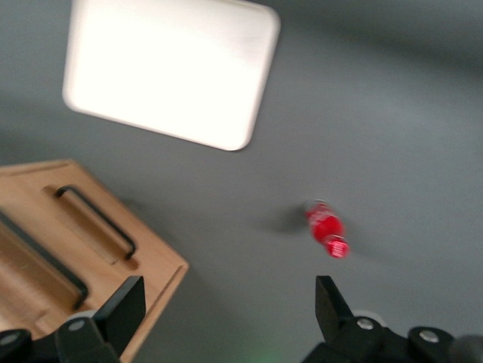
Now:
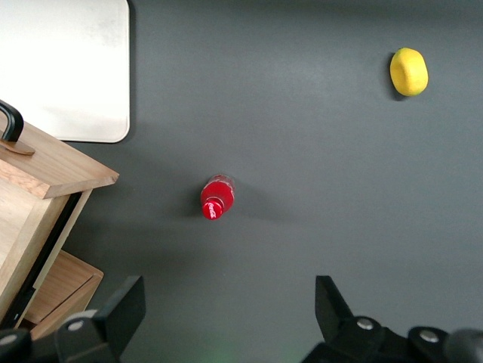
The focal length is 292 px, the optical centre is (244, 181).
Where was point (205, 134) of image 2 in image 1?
[315, 161]
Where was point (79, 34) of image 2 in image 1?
[221, 44]
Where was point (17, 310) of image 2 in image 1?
moved
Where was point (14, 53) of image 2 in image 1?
[158, 51]
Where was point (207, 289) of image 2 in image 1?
[279, 300]
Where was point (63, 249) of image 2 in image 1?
[158, 235]
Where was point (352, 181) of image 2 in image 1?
[442, 232]
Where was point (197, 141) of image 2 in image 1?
[306, 165]
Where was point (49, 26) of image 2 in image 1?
[195, 32]
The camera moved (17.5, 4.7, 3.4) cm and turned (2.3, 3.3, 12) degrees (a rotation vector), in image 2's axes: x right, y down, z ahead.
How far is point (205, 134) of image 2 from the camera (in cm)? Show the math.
In image 1: (315, 161)
Lens distortion: small
Without the rotation = (315, 161) rotated by (-2.3, -3.3, -12) degrees = (293, 160)
Parallax in x = 293 - 205 = 88 px
Pixels from centre = 293 - 244 = 49 px
Depth = (focal length * move right - pixels from centre * move ahead) / parallax = (292 * 17.5 - 49 * 3.4) / 88 = (5110 - 166.6) / 88 = 4943.4 / 88 = 56.2 cm
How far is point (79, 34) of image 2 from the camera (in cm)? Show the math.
In image 1: (221, 44)
Lens distortion: small
Without the rotation = (221, 44) rotated by (-2.3, -3.3, -12) degrees = (178, 66)
Parallax in x = 178 - 79 = 99 px
Pixels from centre = 178 - 244 = -66 px
Depth = (focal length * move right - pixels from centre * move ahead) / parallax = (292 * 17.5 - (-66) * 3.4) / 99 = (5110 - (-224.4)) / 99 = 5334.4 / 99 = 53.9 cm
